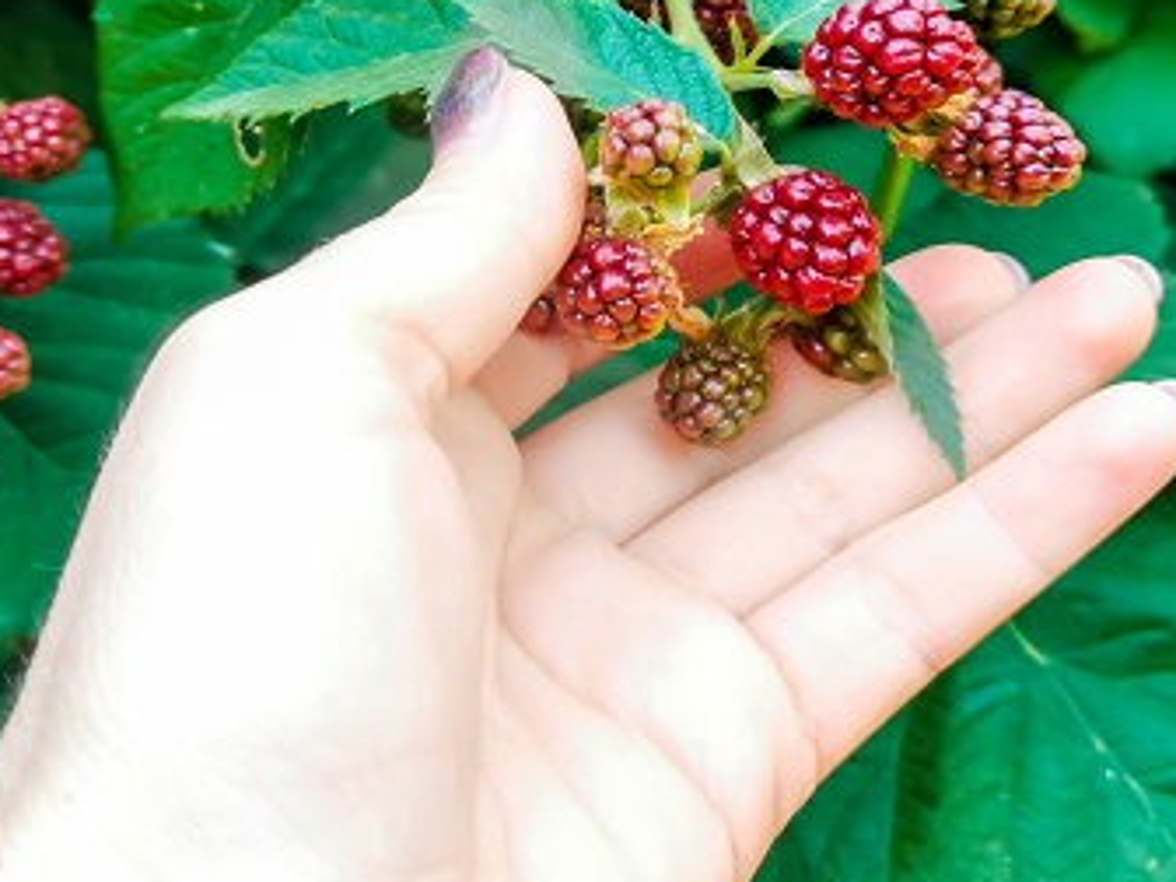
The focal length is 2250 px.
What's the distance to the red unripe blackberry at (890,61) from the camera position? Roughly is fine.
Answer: 243 millimetres
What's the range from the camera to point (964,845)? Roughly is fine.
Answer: 325 millimetres
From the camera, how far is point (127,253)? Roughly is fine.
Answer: 344 millimetres
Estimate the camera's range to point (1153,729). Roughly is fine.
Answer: 330 millimetres
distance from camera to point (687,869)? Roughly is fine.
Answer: 317 millimetres
